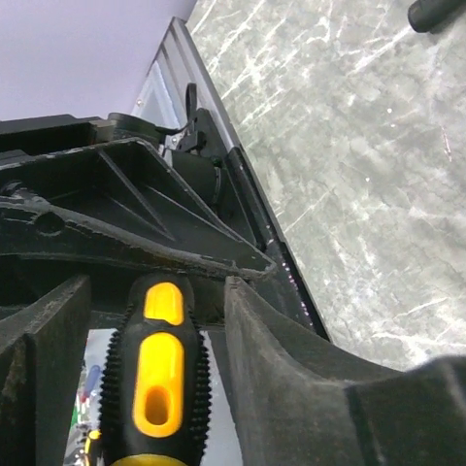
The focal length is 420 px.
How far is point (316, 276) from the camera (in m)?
0.301
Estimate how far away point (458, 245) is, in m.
0.216
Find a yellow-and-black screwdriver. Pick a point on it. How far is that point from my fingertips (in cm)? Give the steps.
Where the fingertips would meet: pixel (156, 284), depth: about 14.9 cm
Yellow-and-black screwdriver: pixel (154, 407), depth: about 10.2 cm
Forward = object depth - fingertip depth = 10.2 - 14.9 = -4.7 cm
Right of the fingertips: about 0.1 cm
Down from the fingertips: about 2.4 cm
Total distance = sqrt(forward^2 + right^2 + down^2) = sqrt((-4.7)^2 + 0.1^2 + 2.4^2) = 5.3 cm
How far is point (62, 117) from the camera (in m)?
0.171
